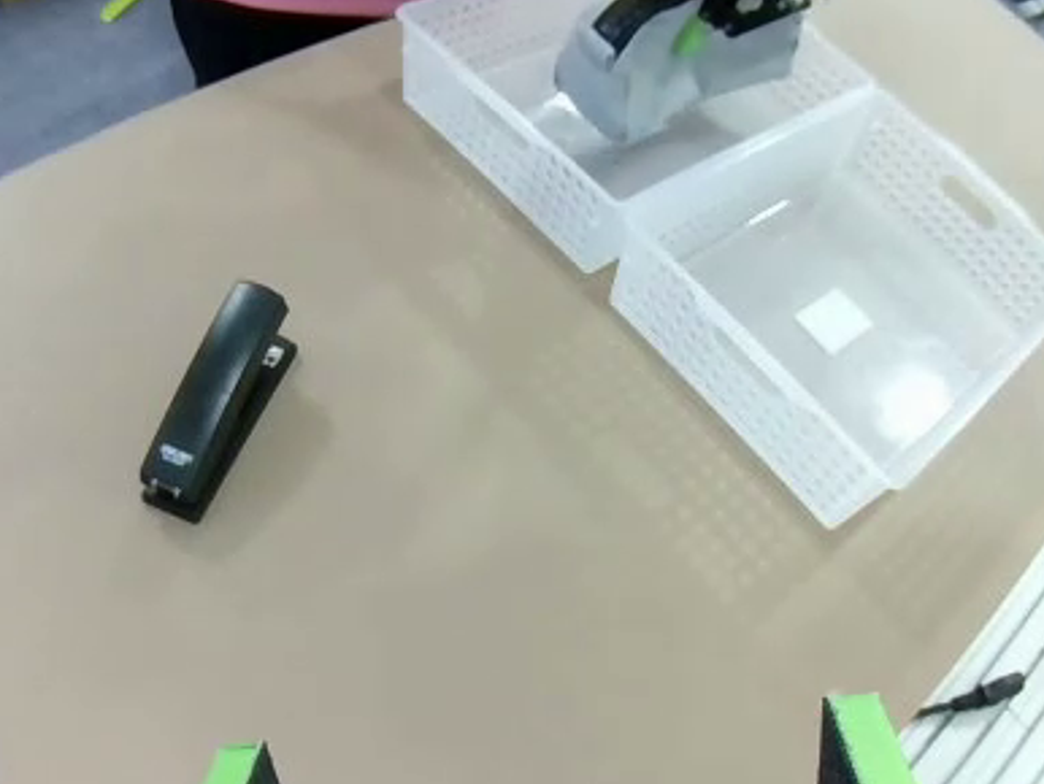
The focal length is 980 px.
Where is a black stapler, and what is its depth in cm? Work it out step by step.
Position in the image: (239, 363)
Opposite edges: (160, 509), (277, 296)
Apparent size = sqrt((277 - 160)^2 + (509 - 296)^2) = 243 px
Actual size: about 12.0 cm
Depth = focal length * actual size / apparent size = 980 * 12.0 / 243 = 48.4 cm
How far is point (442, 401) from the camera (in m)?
0.537
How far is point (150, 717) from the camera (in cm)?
43.0
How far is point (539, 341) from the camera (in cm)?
56.7
